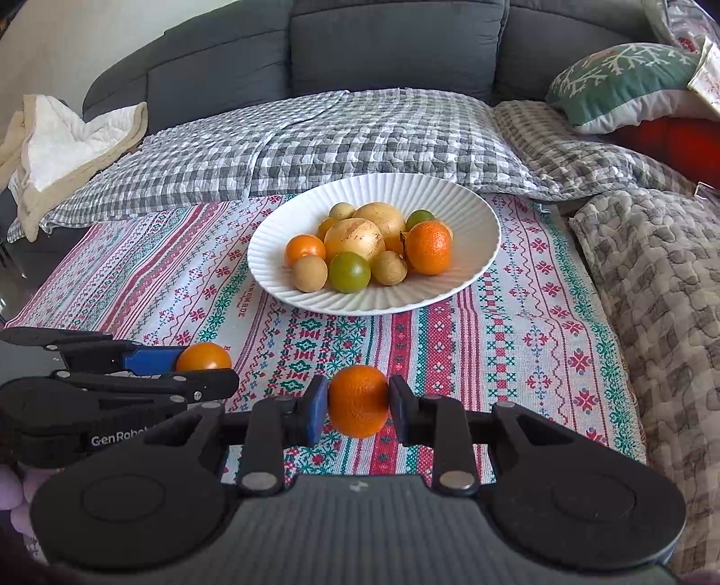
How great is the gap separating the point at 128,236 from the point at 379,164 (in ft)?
1.277

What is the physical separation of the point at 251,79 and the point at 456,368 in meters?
0.993

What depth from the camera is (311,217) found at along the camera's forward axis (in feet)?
1.072

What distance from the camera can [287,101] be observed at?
2.424 feet

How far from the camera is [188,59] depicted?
796mm

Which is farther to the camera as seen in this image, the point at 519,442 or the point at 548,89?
the point at 548,89

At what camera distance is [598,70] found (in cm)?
28.9

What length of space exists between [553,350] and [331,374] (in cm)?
15.2

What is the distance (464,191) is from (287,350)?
0.712 feet

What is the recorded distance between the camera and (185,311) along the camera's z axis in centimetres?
28.8

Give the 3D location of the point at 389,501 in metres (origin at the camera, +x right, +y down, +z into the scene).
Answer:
(0.006, 0.034, 0.051)

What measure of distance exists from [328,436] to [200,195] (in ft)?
1.342

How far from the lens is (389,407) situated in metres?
0.135

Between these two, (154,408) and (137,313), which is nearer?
(154,408)

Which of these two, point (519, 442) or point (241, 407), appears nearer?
point (519, 442)

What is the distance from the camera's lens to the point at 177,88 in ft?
2.735

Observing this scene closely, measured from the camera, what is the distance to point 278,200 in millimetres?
411

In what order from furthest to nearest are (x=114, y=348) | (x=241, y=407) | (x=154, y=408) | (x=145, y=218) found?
(x=145, y=218) → (x=241, y=407) → (x=114, y=348) → (x=154, y=408)

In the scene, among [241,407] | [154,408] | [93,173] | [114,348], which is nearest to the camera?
[154,408]

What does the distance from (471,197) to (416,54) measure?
62.0cm

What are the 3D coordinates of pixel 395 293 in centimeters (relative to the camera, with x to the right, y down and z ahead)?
(2.6, -0.8, 23.3)

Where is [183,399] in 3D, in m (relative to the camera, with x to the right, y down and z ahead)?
(-0.077, 0.042, 0.131)

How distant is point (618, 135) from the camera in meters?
0.323
